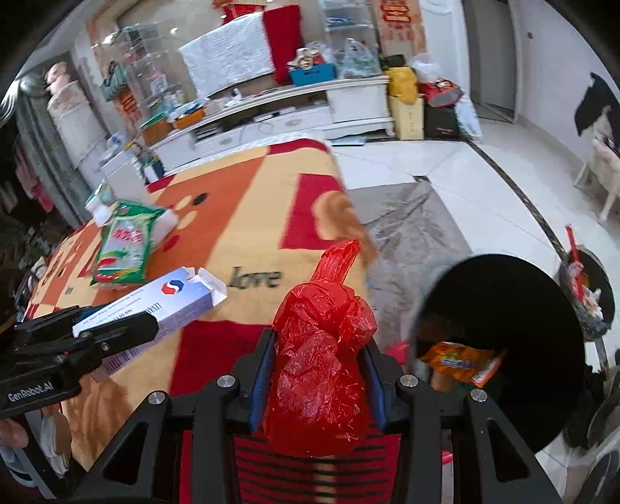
Using depth, how far is the crumpled red plastic bag seen at x=322, y=361 from the black round trash bin seen at x=504, y=341? Use m.
0.305m

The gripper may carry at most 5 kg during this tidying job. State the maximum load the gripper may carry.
5 kg

I want to know how far the crumpled red plastic bag seen at x=322, y=361 is from the camera. Use m.
0.087m

what depth is the white TV cabinet seen at x=271, y=116 at
Use m.
1.445m

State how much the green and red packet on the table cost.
Can't tell from the photo

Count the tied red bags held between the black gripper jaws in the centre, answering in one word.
One

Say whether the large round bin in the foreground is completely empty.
No, there's a wrapper inside

distance camera the black round trash bin seen at x=504, y=341
Use m.
0.239m

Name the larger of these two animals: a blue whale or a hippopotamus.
A blue whale

